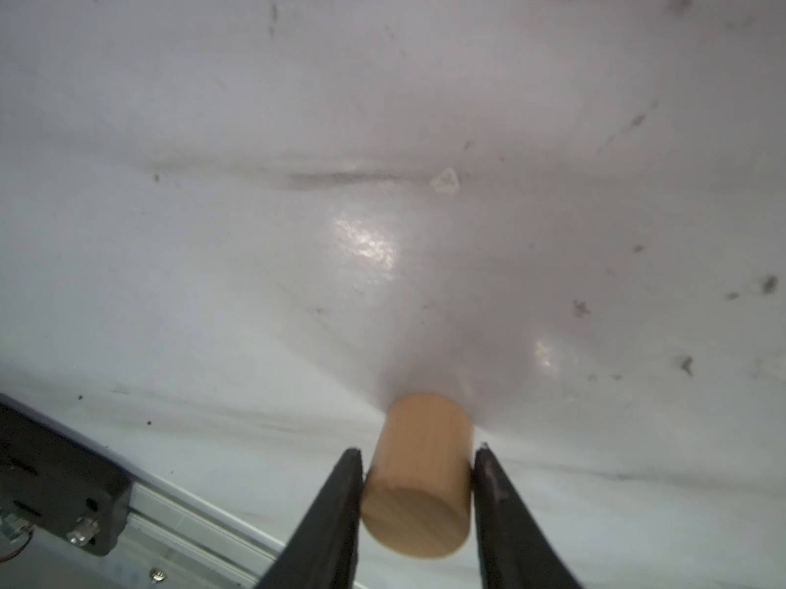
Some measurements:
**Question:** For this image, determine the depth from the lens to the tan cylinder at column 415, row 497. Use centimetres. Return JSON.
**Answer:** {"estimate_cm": 8.0}

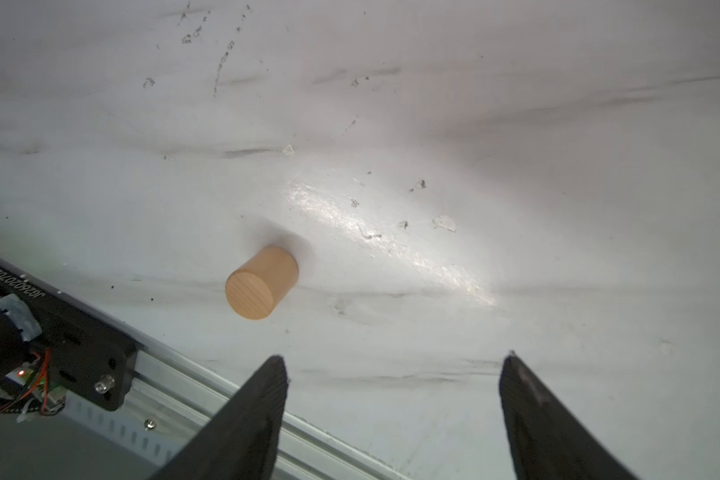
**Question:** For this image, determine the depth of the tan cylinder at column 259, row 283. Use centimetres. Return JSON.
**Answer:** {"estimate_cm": 16.1}

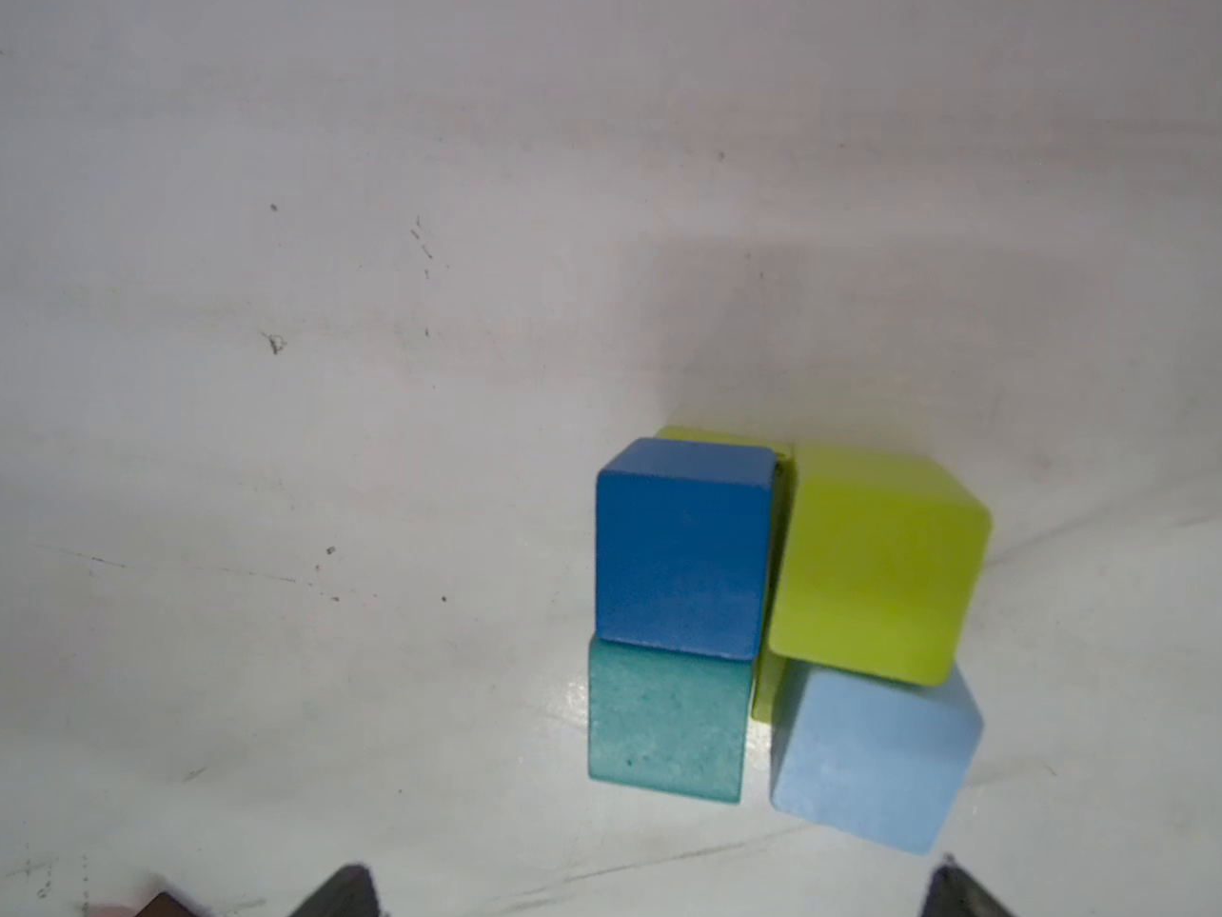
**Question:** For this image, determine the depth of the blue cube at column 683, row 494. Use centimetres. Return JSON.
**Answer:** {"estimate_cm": 10.7}

